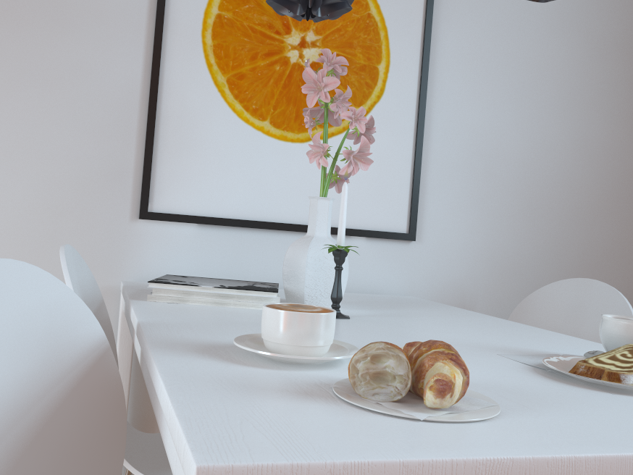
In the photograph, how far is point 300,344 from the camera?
2.54 feet

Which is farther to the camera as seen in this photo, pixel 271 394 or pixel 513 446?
pixel 271 394

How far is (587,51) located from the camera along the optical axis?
2.11 m

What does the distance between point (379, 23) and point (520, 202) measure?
71 cm

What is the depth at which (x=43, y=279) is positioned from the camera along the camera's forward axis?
0.85 metres

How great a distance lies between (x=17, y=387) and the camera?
750 millimetres

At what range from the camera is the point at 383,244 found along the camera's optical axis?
190 centimetres

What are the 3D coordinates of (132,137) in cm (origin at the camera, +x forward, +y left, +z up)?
(165, 48, 26)

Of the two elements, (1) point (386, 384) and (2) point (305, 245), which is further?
(2) point (305, 245)

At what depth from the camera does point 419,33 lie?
6.24 feet

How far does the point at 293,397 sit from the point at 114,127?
1208 millimetres

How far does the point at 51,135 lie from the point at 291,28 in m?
0.71

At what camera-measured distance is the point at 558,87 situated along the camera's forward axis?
208 cm

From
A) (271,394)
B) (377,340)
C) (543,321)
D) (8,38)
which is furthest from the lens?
(543,321)

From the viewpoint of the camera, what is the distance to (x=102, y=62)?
1619mm

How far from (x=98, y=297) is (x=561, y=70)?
158 cm

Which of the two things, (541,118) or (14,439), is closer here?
(14,439)

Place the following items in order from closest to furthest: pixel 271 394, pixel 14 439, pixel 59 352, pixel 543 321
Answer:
pixel 271 394
pixel 14 439
pixel 59 352
pixel 543 321

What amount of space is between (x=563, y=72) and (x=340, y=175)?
1.06 meters

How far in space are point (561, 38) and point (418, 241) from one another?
0.82 m

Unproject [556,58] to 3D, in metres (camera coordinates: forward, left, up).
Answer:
(2.08, -0.76, 0.57)

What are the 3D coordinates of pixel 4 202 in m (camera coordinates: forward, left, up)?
(1.55, 0.77, 0.09)

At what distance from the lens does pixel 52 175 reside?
5.21ft
